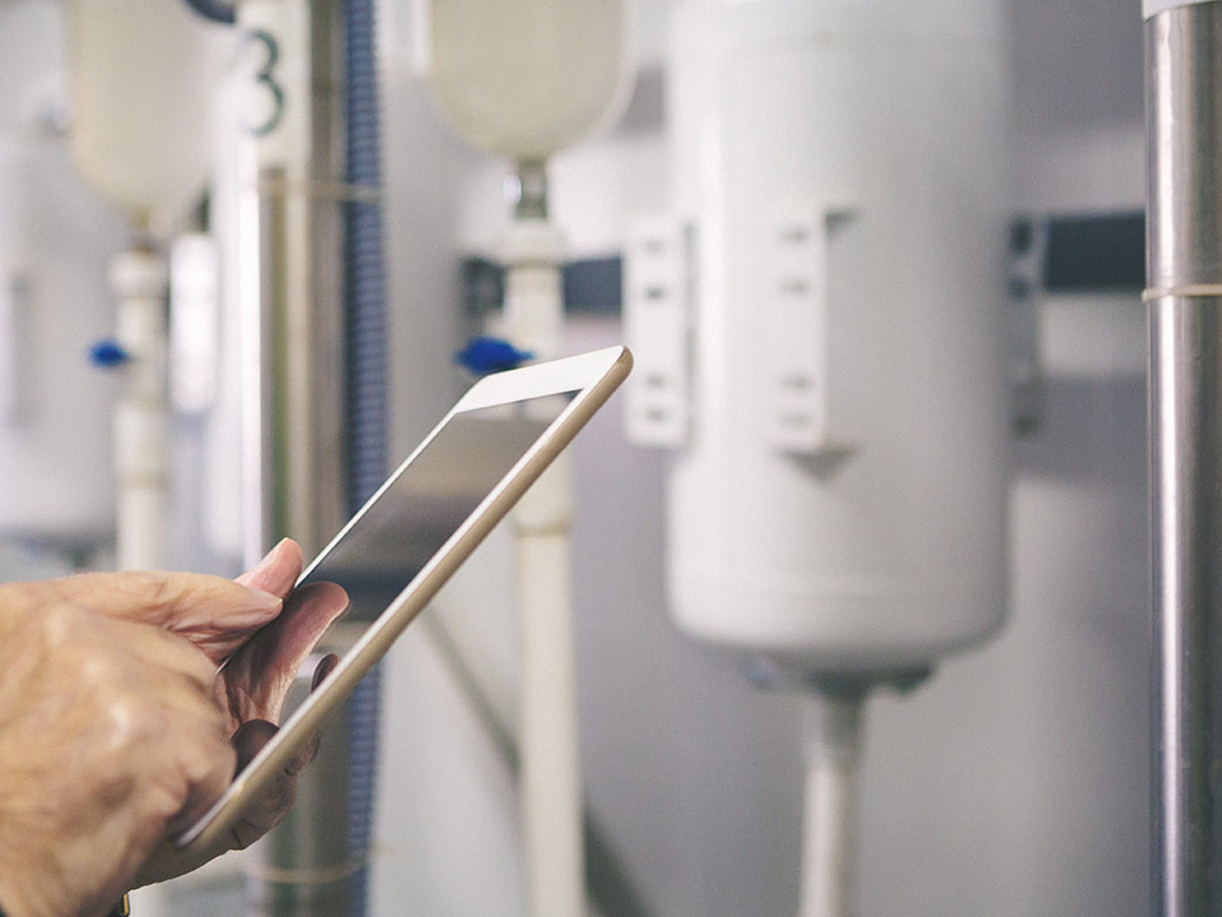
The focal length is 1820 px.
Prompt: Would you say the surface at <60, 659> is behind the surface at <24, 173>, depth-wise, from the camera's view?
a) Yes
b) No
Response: b

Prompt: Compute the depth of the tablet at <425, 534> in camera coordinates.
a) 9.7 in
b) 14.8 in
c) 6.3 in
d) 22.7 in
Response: d

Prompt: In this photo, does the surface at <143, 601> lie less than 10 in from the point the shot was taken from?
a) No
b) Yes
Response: a

